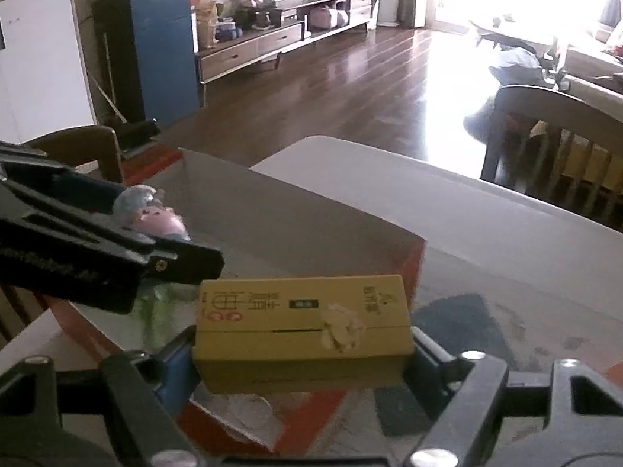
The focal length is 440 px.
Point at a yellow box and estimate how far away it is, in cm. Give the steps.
Location: (267, 336)
Endpoints: (196, 337), (410, 331)
Size in pixels = sqrt((410 - 196)^2 + (337 - 331)^2) = 214 px
True size ≈ 6.1 cm
Depth = focal length * true size / size in pixels = 440 * 6.1 / 214 = 12.5 cm
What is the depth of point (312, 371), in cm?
12.3
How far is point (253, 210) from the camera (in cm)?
44.3
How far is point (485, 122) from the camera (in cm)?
255.2
